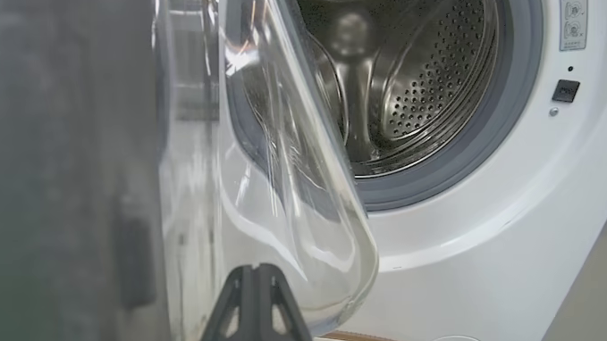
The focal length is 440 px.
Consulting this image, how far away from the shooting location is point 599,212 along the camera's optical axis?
0.503 metres

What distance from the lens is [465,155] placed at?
49.8 cm

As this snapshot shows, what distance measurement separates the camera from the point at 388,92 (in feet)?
2.537

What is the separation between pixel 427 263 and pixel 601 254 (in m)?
0.768

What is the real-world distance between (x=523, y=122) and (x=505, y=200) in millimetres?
90

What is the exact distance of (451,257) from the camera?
21.07 inches

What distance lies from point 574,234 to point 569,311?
0.445 m

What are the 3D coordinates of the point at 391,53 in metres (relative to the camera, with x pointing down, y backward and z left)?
(-0.188, -0.749, -0.140)

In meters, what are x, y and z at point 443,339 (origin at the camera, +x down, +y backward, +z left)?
(0.225, -0.590, -0.184)

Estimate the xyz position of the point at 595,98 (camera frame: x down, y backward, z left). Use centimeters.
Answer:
(-7.0, -46.4, -28.8)

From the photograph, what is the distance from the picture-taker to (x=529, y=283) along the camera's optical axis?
0.547 m

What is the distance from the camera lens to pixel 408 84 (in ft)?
2.516

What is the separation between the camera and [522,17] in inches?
17.26

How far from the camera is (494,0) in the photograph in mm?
442

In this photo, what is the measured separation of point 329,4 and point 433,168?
331mm

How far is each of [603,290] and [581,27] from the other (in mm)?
737

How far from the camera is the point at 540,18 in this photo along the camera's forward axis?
43.9 centimetres
